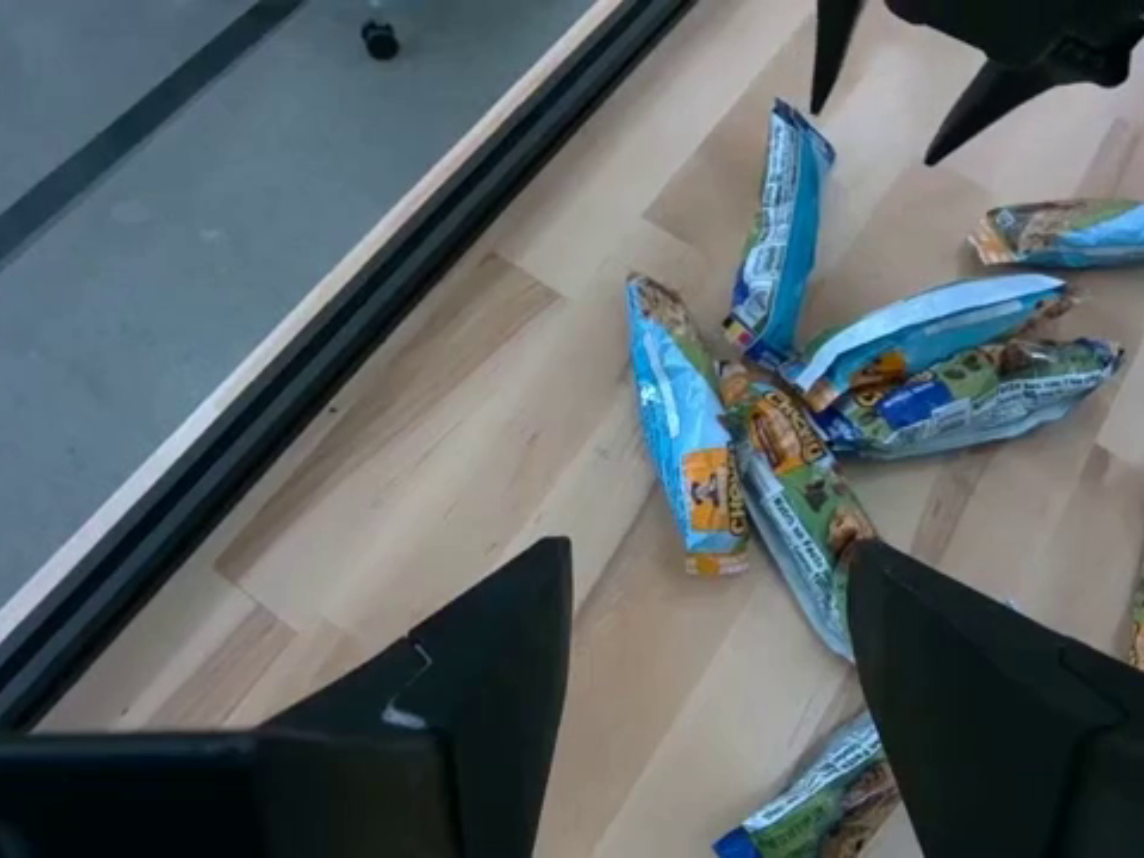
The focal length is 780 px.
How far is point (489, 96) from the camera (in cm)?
144.7
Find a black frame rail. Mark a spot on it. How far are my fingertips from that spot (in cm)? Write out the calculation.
Where the fingertips would meet: at (712, 571), depth ≈ 11.0 cm
Black frame rail: at (58, 639), depth ≈ 26.6 cm
Ahead = object depth - fingertip depth = 26.6 - 11.0 = 15.6 cm
Right of the fingertips ≈ -21.3 cm
Down from the fingertips ≈ 5.2 cm
Straight-line distance = √(ahead² + right² + down²) = √(15.6² + (-21.3)² + 5.2²) = 26.9 cm
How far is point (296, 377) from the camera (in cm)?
30.6
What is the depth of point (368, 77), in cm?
145.8
